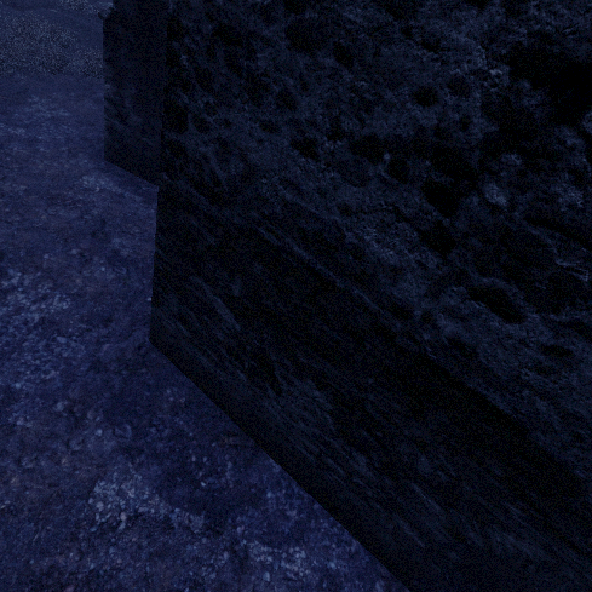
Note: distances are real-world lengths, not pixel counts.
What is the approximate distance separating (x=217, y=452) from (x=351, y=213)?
292 cm

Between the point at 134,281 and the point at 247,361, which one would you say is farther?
the point at 134,281

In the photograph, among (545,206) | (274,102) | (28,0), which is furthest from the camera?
(28,0)

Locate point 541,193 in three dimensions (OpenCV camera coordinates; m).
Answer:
(0.98, -0.41, 1.46)

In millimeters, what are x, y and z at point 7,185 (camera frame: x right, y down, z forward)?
(-4029, -1573, 5649)

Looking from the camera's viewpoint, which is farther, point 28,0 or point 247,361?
point 28,0

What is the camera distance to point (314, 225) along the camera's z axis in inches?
90.1

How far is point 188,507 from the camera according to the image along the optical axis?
11.8 ft

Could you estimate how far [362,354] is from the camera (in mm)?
2513

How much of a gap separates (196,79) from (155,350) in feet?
10.0

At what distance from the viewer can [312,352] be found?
2828mm

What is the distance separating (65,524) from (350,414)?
2.42 m

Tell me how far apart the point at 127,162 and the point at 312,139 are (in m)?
5.51

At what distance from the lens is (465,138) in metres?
1.55

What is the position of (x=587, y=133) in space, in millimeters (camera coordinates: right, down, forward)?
(1049, -584, 1284)

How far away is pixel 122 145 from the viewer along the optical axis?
6.35 m

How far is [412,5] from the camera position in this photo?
4.77 ft

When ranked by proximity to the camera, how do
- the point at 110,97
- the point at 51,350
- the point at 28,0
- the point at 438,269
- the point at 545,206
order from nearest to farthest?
the point at 545,206
the point at 438,269
the point at 51,350
the point at 110,97
the point at 28,0

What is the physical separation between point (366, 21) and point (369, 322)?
5.10ft

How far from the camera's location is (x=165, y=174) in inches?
119

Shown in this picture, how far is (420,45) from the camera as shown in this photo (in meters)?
1.50

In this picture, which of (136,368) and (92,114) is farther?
(92,114)

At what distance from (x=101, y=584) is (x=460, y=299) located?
3320 millimetres
